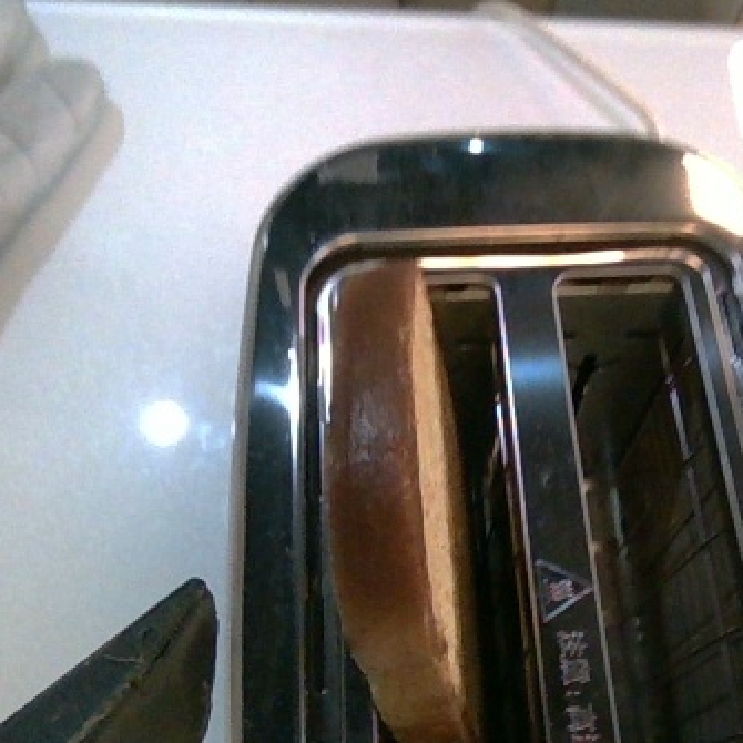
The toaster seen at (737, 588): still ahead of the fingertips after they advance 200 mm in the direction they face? no
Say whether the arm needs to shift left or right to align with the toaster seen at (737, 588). right
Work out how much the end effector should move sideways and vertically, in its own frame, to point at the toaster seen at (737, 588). 52 mm to the right, 81 mm down
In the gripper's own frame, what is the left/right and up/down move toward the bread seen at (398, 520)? 28 mm to the left, 28 mm down
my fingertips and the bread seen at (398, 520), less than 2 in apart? no
